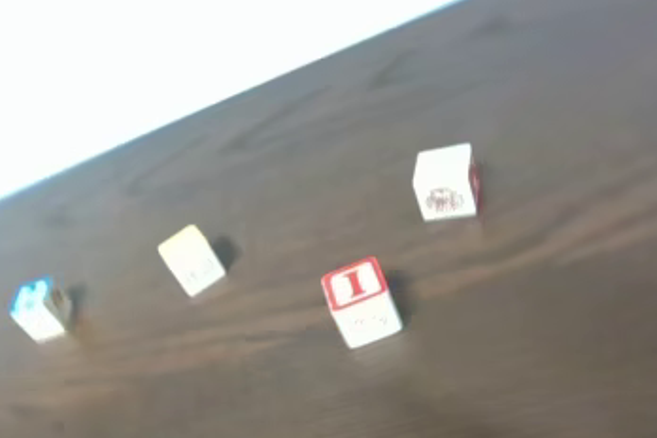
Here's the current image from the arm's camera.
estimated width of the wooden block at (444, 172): 3.5 cm.
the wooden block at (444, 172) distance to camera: 34.2 cm.
